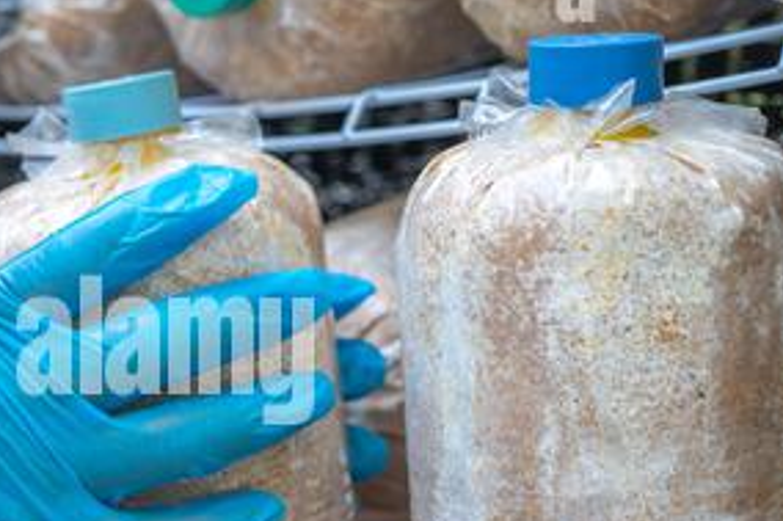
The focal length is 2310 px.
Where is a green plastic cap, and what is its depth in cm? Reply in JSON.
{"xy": [122, 108], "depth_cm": 65.1}
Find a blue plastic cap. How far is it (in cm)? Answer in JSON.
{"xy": [596, 67], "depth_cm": 58.5}
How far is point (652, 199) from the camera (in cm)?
56.8
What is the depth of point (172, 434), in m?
0.633
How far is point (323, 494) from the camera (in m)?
0.679
